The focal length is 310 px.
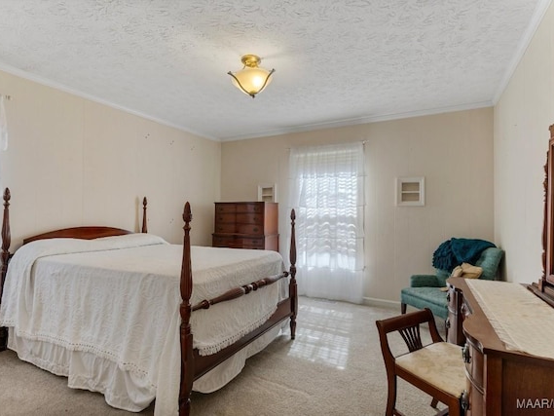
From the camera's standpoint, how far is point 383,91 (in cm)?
349

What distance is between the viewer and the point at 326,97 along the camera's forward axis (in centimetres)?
370

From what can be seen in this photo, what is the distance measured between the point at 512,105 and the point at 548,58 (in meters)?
1.02

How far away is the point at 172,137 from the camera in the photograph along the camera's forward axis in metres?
4.75

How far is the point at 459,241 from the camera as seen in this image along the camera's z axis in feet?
12.0

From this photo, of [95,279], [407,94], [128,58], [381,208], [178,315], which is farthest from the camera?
[381,208]

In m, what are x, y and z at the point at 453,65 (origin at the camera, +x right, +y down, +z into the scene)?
(1.60, -1.29, 2.88)

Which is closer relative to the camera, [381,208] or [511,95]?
[511,95]

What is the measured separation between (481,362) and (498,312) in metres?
0.42

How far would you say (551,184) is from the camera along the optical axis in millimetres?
1710

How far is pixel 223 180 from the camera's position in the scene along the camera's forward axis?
5.73 m

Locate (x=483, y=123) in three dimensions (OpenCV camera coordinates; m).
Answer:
(2.50, -1.03, 3.85)

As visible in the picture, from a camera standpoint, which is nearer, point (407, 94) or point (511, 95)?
point (511, 95)

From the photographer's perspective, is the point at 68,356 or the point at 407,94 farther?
the point at 407,94

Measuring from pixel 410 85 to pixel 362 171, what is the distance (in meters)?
1.38

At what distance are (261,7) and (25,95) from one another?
257cm

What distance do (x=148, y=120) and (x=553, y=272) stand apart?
4.49m

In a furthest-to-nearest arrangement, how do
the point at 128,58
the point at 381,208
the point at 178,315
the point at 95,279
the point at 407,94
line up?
the point at 381,208 → the point at 407,94 → the point at 128,58 → the point at 95,279 → the point at 178,315

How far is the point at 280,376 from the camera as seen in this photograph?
2.45m

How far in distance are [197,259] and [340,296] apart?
2646mm

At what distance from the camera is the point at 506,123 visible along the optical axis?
311 centimetres

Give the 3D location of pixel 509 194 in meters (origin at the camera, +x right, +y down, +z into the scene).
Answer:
(2.18, -0.13, 2.99)

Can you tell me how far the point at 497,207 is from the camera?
365 centimetres
